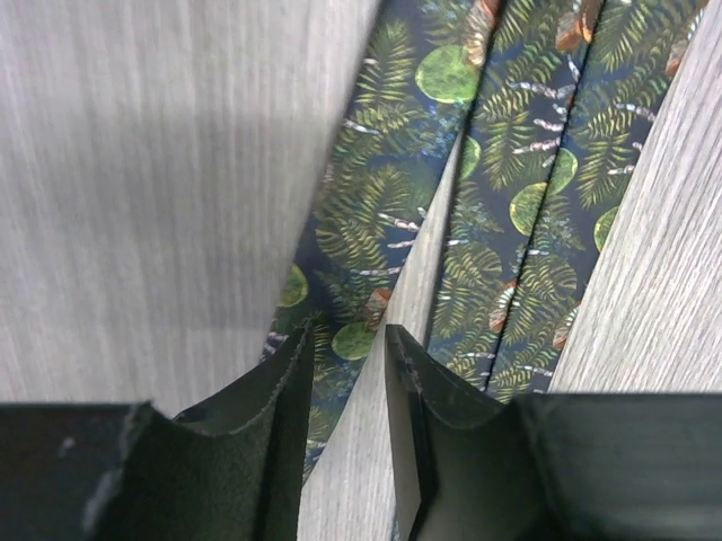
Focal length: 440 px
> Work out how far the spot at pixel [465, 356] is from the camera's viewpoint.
165 mm
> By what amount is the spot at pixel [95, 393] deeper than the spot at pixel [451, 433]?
108 mm
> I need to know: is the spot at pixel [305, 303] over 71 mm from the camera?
Yes
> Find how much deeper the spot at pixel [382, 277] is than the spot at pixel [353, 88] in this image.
23 mm
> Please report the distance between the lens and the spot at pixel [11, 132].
120 mm
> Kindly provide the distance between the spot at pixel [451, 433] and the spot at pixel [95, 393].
154 mm
